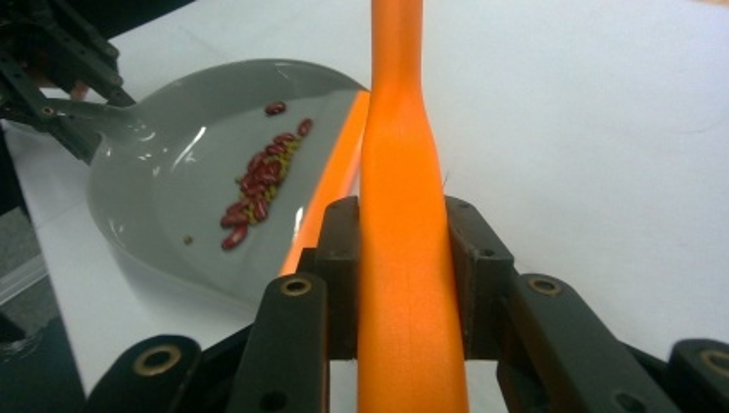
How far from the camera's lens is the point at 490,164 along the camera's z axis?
23.4 centimetres

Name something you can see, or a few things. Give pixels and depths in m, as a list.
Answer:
- brush handle [404,172]: 0.101 m
- pan [162,188]: 0.258 m

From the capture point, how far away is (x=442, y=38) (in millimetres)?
329

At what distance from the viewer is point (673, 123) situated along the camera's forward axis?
232mm

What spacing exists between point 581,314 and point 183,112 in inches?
11.47

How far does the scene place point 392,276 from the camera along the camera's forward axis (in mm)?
83

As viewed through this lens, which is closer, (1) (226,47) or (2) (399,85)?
(2) (399,85)

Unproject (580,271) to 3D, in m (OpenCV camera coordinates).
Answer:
(0.107, 0.032, 0.184)

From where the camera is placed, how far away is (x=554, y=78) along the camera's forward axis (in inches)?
10.85

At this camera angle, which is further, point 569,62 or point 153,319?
point 569,62

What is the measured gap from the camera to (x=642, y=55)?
0.28 meters

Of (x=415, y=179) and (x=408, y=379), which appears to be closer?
(x=408, y=379)

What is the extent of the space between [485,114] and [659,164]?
10.6 cm

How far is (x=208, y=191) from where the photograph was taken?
254 millimetres

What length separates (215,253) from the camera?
8.77 inches

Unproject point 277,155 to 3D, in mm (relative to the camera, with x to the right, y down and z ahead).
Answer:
(-61, -35, 264)

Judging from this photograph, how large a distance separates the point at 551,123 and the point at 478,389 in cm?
17.8

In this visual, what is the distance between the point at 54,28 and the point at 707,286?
39.8 cm
